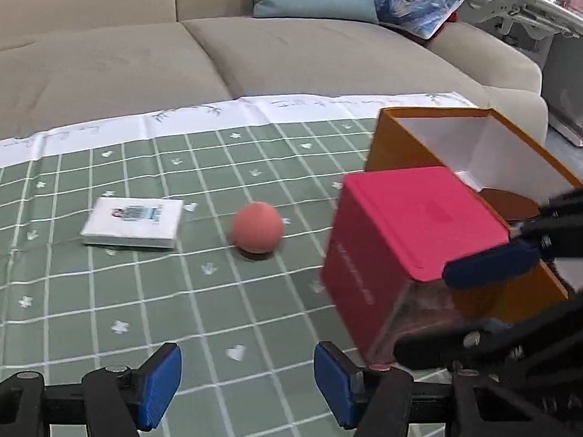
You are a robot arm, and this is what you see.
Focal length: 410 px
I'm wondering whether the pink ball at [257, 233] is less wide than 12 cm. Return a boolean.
true

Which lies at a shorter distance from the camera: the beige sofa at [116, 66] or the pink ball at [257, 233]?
The pink ball is closer to the camera.

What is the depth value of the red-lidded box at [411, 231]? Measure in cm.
Depth: 26.7 cm.

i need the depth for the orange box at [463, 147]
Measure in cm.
I'd estimate 49.7 cm.

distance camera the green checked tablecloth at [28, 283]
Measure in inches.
Maybe 14.1 in.

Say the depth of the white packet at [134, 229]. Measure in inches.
Around 15.3 in.

